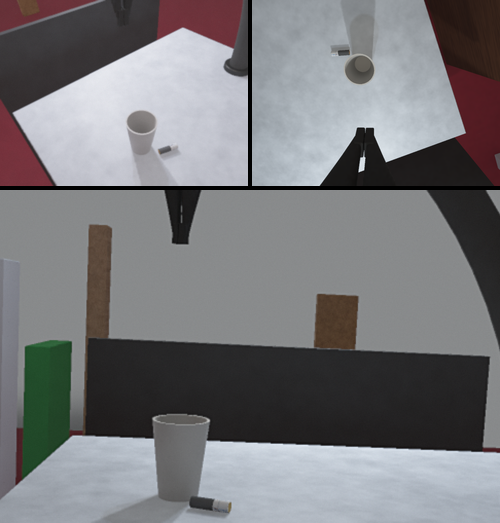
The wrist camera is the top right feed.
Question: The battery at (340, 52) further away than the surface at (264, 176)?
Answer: no

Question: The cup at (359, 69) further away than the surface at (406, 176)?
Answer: no

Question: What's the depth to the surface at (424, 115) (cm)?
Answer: 51.9 centimetres

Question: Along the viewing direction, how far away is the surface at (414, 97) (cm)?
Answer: 50.0 centimetres

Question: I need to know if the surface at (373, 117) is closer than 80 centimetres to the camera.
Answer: yes

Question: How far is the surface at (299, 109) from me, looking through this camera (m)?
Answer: 0.511 metres

